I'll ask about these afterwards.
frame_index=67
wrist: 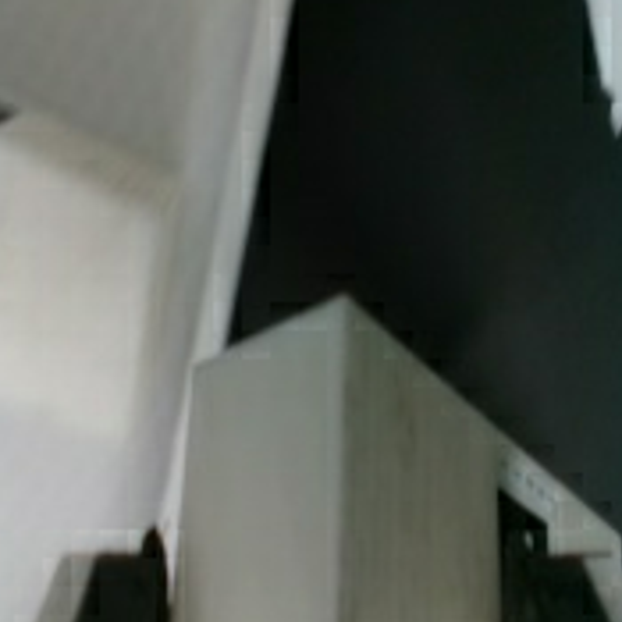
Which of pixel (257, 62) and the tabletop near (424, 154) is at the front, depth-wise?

pixel (257, 62)

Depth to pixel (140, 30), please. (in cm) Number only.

14.6

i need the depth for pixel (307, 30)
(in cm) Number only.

15.2

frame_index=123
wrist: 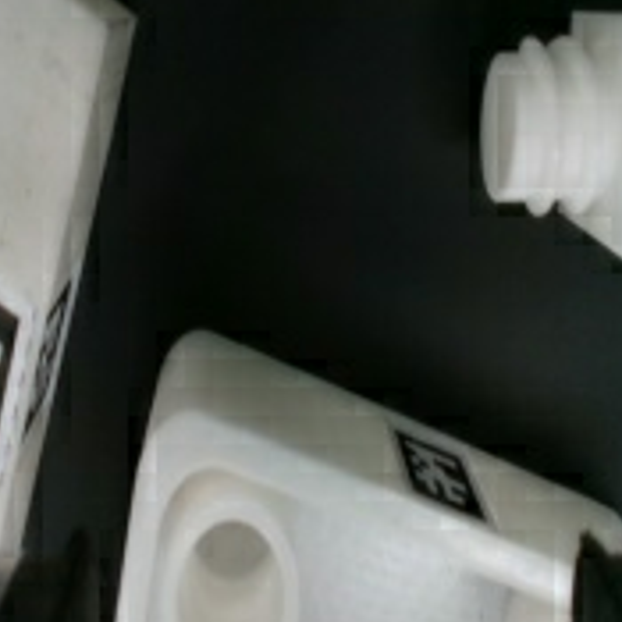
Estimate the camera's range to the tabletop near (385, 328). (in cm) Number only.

15.9

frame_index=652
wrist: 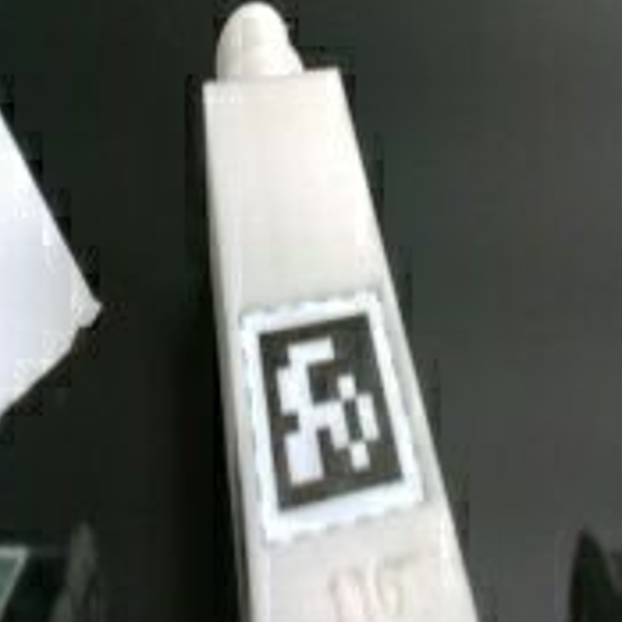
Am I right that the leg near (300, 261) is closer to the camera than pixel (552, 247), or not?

Yes

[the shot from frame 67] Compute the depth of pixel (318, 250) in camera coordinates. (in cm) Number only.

16.0

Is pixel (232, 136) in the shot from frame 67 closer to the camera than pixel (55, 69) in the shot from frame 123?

No

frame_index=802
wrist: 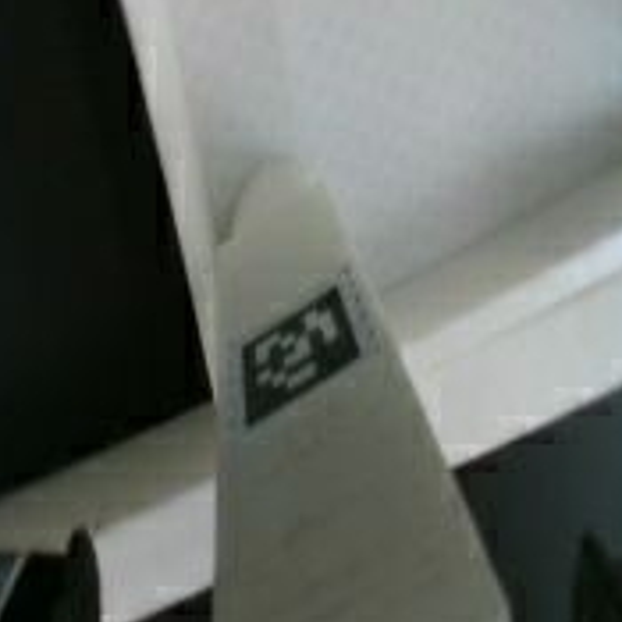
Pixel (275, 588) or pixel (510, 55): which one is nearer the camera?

pixel (275, 588)

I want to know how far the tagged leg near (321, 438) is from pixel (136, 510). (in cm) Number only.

10.2

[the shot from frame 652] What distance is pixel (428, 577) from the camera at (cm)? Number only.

8.0

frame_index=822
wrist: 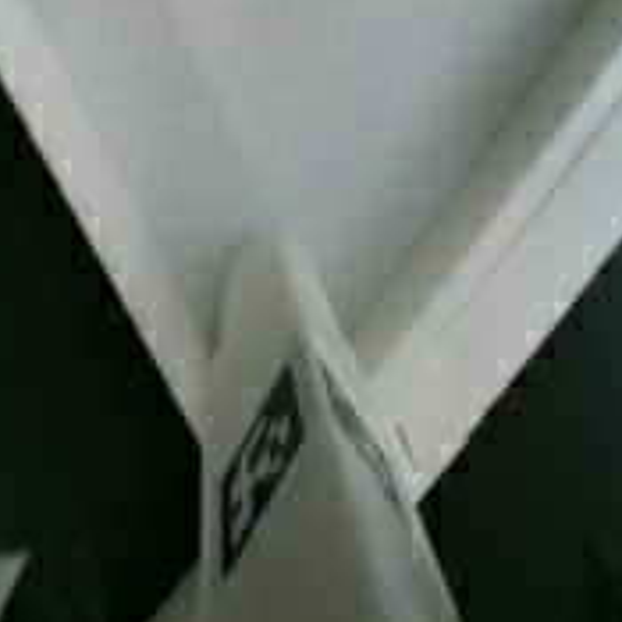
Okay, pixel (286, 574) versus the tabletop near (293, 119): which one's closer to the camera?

pixel (286, 574)

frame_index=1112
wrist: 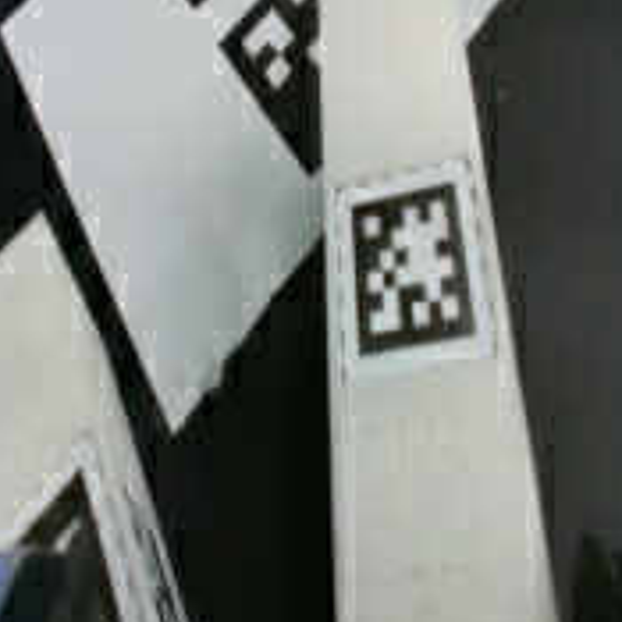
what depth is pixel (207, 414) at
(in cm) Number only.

13.5

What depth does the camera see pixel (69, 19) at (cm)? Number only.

19.8

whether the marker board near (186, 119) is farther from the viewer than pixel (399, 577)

Yes

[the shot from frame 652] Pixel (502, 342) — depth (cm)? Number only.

13.9

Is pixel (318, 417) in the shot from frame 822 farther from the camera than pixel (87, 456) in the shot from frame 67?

No

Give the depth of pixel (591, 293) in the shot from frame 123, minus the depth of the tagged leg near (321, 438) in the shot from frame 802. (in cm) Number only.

8.1

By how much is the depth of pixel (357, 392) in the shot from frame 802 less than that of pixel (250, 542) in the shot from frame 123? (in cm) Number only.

7.4

